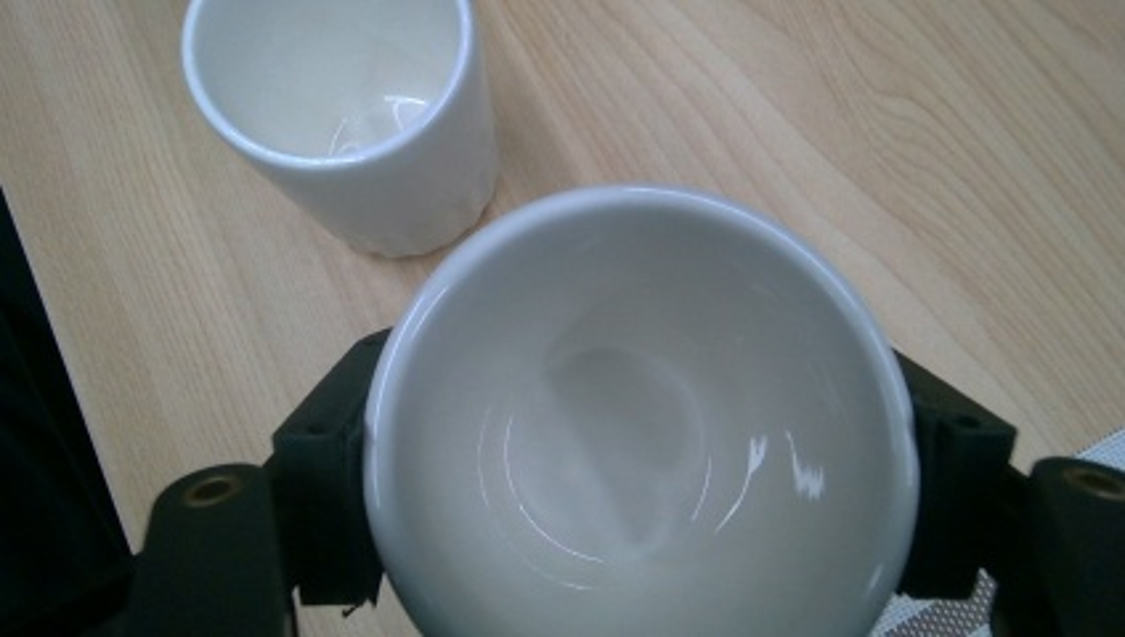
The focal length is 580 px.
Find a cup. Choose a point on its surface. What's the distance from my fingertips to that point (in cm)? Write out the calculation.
Where the fingertips would meet: pixel (607, 351), depth ≈ 11.2 cm
Cup: pixel (643, 463), depth ≈ 9.9 cm
Forward = object depth - fingertip depth = 9.9 - 11.2 = -1.3 cm
Right of the fingertips ≈ 0.5 cm
Down from the fingertips ≈ 1.8 cm
Straight-line distance = √(forward² + right² + down²) = √((-1.3)² + 0.5² + 1.8²) = 2.3 cm
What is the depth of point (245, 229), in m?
0.184
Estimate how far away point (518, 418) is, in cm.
9.9
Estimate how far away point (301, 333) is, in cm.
17.7
